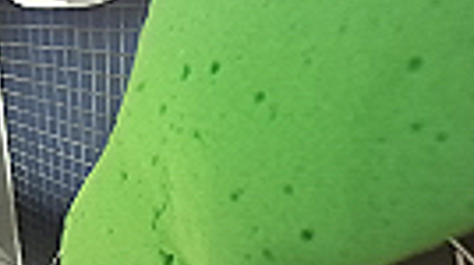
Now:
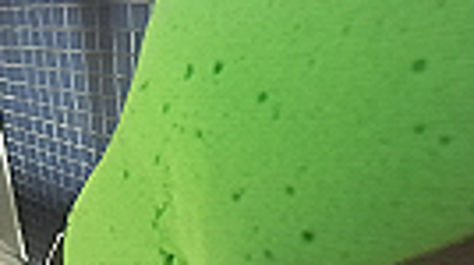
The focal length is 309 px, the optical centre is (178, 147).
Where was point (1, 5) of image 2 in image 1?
[16, 23]
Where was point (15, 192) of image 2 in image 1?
[17, 202]
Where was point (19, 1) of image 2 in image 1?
[34, 21]
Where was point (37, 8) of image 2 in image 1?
[50, 29]
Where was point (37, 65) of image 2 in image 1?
[46, 81]
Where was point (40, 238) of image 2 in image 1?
[37, 248]
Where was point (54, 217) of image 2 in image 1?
[53, 227]
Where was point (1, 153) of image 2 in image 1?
[5, 163]
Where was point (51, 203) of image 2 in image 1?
[51, 213]
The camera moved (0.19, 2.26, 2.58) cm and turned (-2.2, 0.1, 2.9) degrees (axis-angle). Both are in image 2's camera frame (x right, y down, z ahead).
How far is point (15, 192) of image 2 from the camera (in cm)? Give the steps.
Same point in image 1: (17, 202)
Lens distortion: small
Without the rotation = (17, 202) rotated by (2.2, -0.1, -2.9) degrees = (20, 198)
Parallax in y = 198 - 192 = 6 px, too small to triangulate
Depth by eye ≈ 112.5 cm
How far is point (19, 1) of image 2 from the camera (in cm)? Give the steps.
Same point in image 1: (34, 21)
Lens distortion: small
Without the rotation = (34, 21) rotated by (2.2, -0.1, -2.9) degrees = (24, 14)
Parallax in y = 14 - 1 = 13 px
Pixels from centre = 14 - 147 = -133 px
Depth = (focal length · move down - pixels from centre · move ahead) / parallax = (309 · 2.26 - (-133) · 2.58) / 13 = (698.34 - (-343.14)) / 13 = 1041.48 / 13 = 80.1 cm
